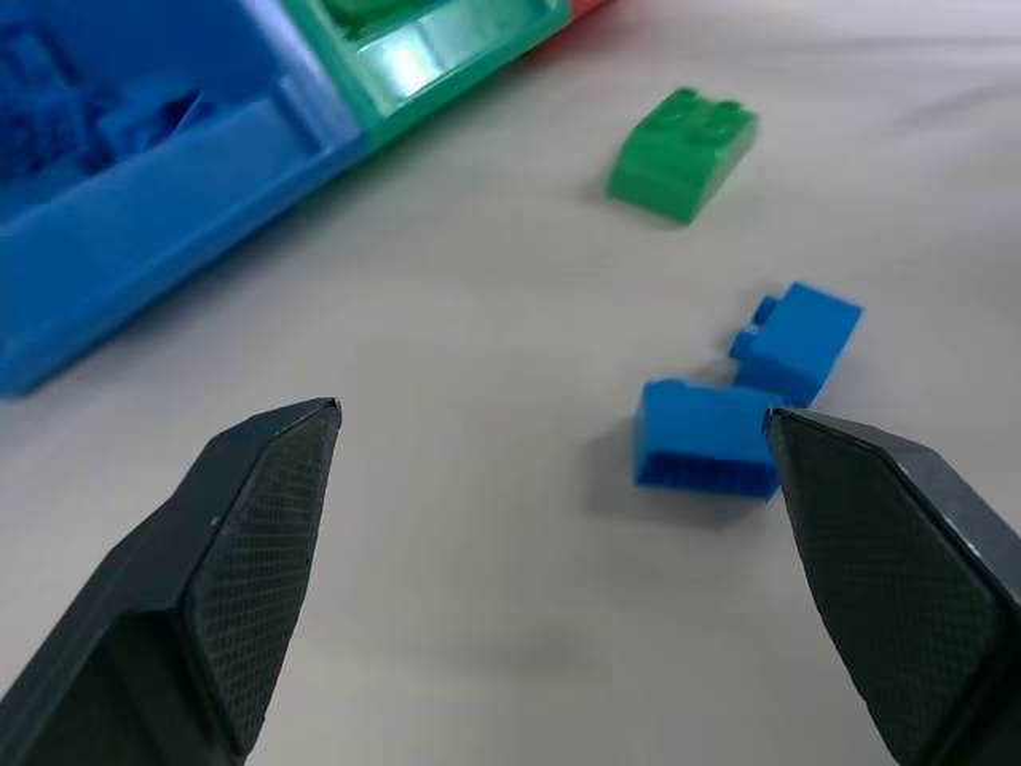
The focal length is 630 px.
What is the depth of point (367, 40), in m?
0.197
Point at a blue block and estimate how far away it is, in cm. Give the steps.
Location: (699, 439)
Opposite edges: (702, 491), (713, 389)
Apparent size = √((713 - 702)² + (491 - 389)²) = 103 px
Actual size ≈ 2.3 cm
Distance = focal length · actual size / apparent size = 630 · 2.3 / 103 = 14.1 cm
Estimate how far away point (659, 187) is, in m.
0.209
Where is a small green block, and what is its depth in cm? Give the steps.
Location: (686, 147)
Opposite edges: (641, 123), (718, 184)
Apparent size = √((718 - 641)² + (184 - 123)²) = 98 px
Actual size ≈ 3.4 cm
Distance = focal length · actual size / apparent size = 630 · 3.4 / 98 = 21.9 cm
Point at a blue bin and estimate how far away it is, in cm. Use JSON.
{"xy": [165, 123], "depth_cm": 19.0}
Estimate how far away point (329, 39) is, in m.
0.186
